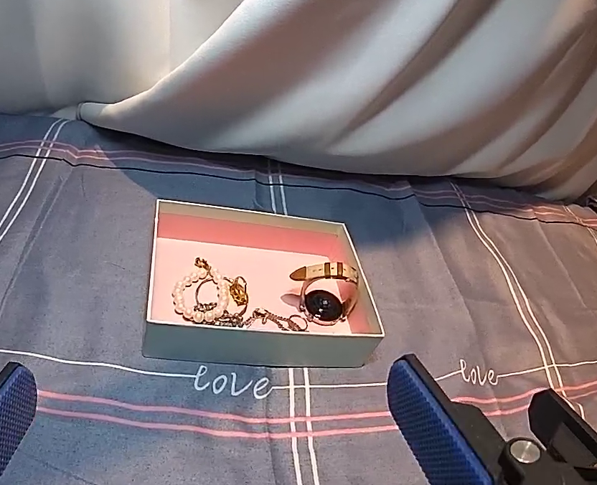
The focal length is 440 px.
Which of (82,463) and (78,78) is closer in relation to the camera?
(82,463)

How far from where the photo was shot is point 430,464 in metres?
0.094

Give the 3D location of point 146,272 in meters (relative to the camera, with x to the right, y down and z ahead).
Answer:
(-0.144, 0.029, 0.400)

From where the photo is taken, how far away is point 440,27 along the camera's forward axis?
412mm

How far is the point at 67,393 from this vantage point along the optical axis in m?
0.283

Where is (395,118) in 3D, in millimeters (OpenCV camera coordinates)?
(117, -141, 492)

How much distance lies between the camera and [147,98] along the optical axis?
1.366ft

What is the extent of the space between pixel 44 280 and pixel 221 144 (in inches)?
10.49

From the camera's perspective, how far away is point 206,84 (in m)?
0.392

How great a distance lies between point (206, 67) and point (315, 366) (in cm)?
28.2

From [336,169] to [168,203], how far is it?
0.260 metres

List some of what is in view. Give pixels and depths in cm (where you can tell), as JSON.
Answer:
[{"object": "pearl bracelet", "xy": [196, 298]}, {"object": "chain", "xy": [263, 320]}, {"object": "watch", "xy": [323, 301], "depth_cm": 43.5}]

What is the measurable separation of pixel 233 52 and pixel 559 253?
0.593 m

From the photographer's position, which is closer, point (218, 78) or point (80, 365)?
point (80, 365)

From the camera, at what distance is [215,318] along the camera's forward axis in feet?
1.263

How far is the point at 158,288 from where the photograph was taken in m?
0.393

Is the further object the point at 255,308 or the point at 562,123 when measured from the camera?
the point at 562,123

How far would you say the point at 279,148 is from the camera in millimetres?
514
